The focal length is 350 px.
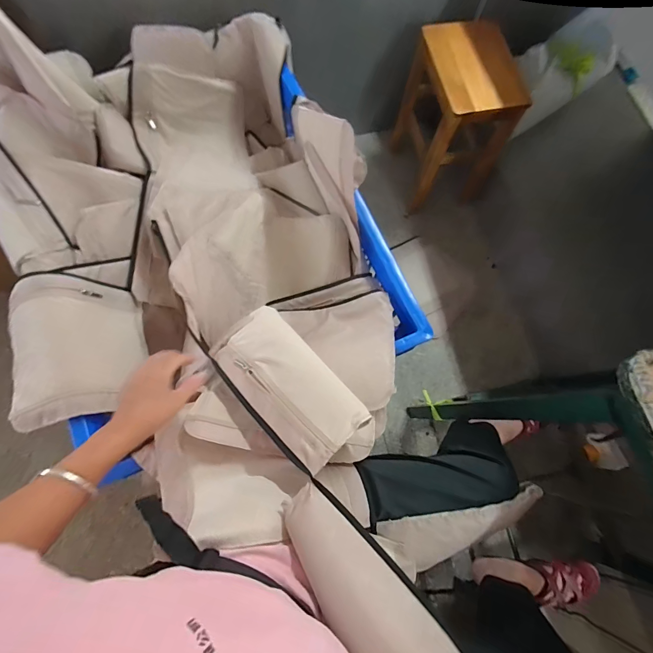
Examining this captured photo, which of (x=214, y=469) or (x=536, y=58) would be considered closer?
(x=214, y=469)

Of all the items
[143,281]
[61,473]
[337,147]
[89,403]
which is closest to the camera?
[61,473]

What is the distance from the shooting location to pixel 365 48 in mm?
1075

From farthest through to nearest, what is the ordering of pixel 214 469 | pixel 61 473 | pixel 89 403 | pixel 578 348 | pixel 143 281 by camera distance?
pixel 578 348
pixel 143 281
pixel 89 403
pixel 214 469
pixel 61 473

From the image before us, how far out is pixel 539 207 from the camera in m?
1.047

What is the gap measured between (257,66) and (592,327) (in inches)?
40.43

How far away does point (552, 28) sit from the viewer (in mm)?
1052

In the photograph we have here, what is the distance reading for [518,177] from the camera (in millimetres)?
1095

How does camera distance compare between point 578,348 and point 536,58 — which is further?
point 536,58

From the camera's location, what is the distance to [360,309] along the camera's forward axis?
2.284 feet

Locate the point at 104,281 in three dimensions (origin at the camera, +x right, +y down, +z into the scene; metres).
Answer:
(-0.454, -0.093, 0.708)

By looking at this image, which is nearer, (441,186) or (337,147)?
(337,147)

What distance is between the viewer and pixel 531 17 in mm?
1049

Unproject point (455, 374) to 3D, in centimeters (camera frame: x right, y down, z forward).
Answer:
(41.6, 15.4, 111.2)

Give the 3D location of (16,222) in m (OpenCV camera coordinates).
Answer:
(-0.557, -0.188, 0.621)

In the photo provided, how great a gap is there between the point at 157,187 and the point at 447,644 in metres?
0.840

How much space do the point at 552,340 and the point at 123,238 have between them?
1106mm

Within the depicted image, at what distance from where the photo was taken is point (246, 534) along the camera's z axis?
389mm

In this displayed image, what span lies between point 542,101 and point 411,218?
0.485m

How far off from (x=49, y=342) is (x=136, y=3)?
0.908 meters

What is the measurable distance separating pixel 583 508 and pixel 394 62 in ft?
4.713

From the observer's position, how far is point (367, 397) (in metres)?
0.553

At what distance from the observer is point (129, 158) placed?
770 mm
